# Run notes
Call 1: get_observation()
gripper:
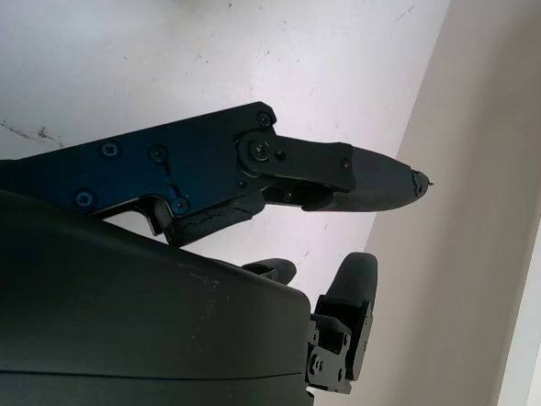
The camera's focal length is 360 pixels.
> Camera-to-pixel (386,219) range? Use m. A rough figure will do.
0.58 m.
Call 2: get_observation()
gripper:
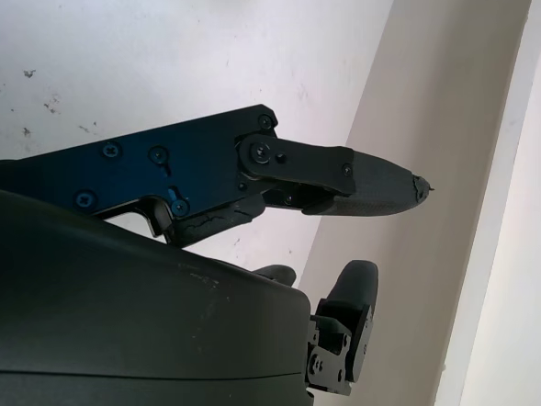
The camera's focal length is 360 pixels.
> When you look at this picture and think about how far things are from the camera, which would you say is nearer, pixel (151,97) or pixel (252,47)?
Pixel (151,97).
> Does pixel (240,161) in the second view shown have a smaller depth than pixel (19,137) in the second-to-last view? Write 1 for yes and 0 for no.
1
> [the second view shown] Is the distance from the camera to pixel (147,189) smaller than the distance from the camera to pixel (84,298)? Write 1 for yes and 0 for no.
0
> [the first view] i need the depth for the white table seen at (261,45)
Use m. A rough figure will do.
0.29 m.
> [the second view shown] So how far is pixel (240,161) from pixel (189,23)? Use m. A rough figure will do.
0.22 m.
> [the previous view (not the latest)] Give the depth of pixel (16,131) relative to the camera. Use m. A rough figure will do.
0.17 m.
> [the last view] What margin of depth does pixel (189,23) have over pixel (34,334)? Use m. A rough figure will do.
0.21 m.
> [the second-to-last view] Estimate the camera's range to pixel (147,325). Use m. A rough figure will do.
0.06 m.
